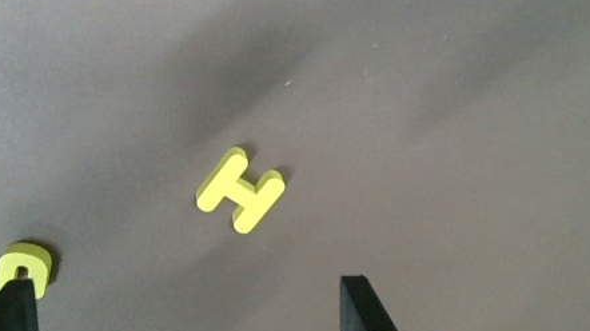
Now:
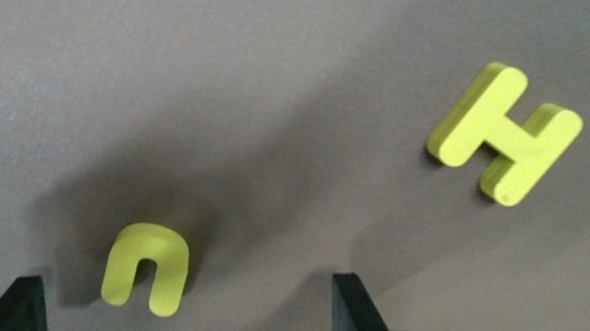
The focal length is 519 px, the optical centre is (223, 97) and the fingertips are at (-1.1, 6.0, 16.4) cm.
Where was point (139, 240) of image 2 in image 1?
[18, 256]
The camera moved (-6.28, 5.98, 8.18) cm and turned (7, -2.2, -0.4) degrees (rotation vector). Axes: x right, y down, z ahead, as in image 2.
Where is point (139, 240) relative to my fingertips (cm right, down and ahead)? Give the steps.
Same point in image 1: (18, 256)
Lens distortion: small
With the camera's turn undone = (18, 256) rotated by (-7, 2.2, 0.4) degrees = (31, 324)
Parallax in x = 31 - 139 = -108 px
Pixels from centre = 31 - 223 = -192 px
Depth = (focal length × move right - pixels from centre × move ahead) / parallax = (519 × (-6.28) - (-192) × 8.18) / (-108) = (-3259.32 - (-1570.56)) / (-108) = -1688.76 / (-108) = 15.6 cm
Right of the camera = (x - centre x) × depth / focal length = (139 - 223) × 15.6 / 519 = -2.5 cm
Down from the camera = (y - centre y) × depth / focal length = (240 - 97) × 15.6 / 519 = 4.3 cm
Offset = (right, down, depth) - fingertips = (-2.5, 4.3, 15.6) - (-1.1, 6.0, 16.4) = (-1.4, -1.7, -0.8) cm
Between the fingers? maybe
